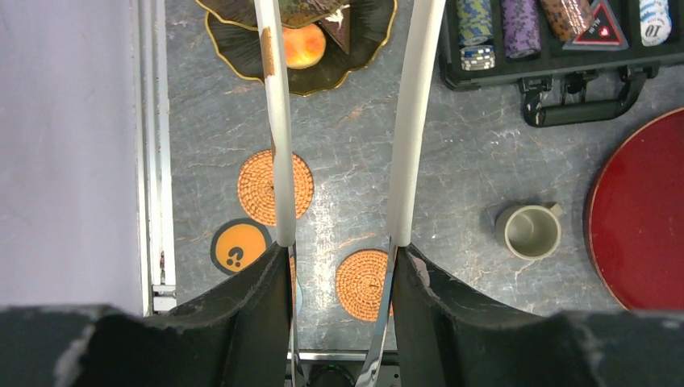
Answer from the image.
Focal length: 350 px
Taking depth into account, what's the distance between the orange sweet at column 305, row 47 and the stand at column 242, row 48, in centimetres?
9 cm
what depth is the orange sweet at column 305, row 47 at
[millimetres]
434 mm
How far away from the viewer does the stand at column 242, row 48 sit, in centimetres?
46 cm
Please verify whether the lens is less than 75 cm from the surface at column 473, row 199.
Yes
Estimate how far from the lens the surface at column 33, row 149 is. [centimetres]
38 cm
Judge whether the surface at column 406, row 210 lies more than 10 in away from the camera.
No
